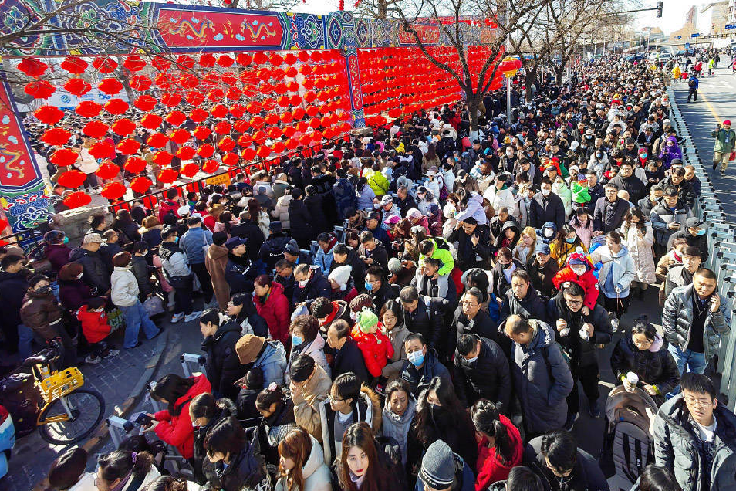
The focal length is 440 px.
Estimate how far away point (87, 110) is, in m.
6.86
